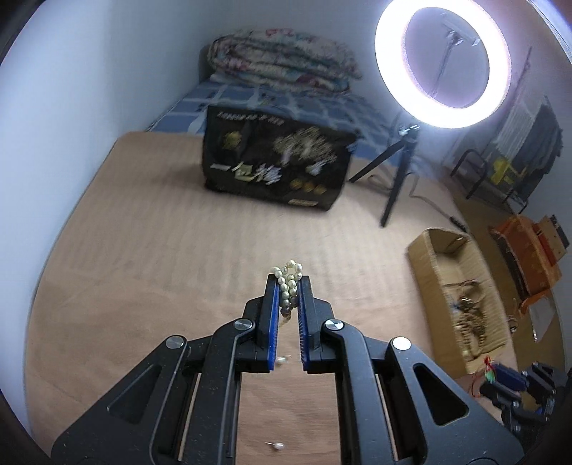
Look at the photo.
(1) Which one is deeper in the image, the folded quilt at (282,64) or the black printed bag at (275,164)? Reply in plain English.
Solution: That's the folded quilt.
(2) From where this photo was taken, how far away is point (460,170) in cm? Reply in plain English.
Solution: Around 178.4 centimeters.
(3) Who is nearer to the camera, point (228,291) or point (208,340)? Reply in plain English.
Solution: Point (208,340) is closest.
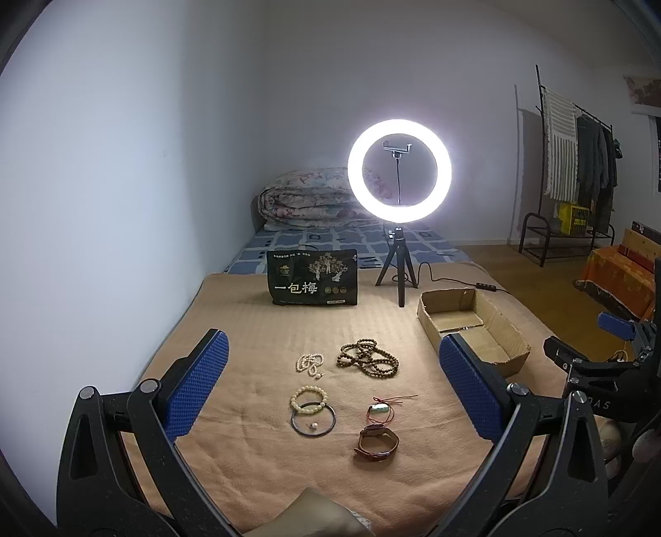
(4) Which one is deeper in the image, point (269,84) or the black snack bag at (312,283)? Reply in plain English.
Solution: That's point (269,84).
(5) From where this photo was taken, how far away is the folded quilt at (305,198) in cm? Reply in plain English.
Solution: Around 135.5 centimeters.
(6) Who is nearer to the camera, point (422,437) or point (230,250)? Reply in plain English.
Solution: Point (422,437) is closest.
